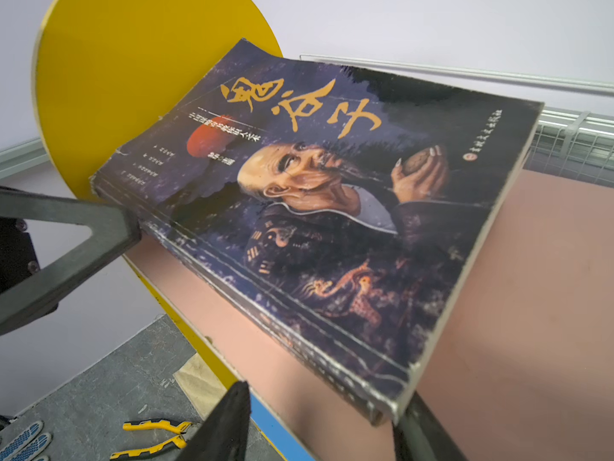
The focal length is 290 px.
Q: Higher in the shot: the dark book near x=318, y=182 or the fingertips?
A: The dark book near x=318, y=182
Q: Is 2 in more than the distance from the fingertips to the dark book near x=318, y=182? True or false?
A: False
